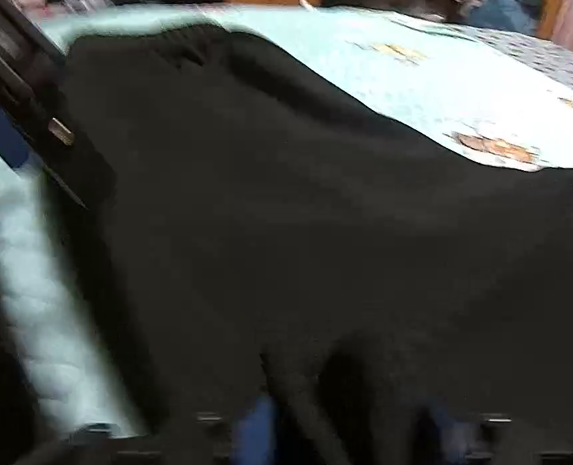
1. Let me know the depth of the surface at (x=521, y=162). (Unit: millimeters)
420 millimeters
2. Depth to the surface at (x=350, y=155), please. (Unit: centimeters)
32.3 centimeters
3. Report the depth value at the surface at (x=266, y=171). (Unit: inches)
11.6 inches
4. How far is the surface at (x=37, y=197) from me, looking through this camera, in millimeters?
270 millimeters
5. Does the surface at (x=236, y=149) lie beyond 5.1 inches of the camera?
yep
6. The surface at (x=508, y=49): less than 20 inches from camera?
nope
